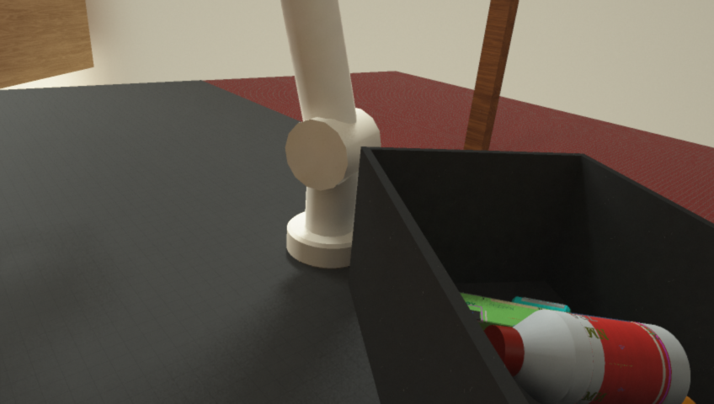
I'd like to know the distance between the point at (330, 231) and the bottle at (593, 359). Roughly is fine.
approximately 14 in

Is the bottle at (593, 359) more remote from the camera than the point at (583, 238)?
no

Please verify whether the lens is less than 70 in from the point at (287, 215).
yes

